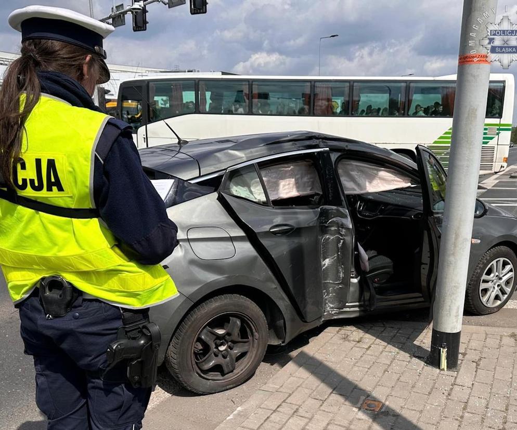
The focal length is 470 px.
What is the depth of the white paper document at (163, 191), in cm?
307.8
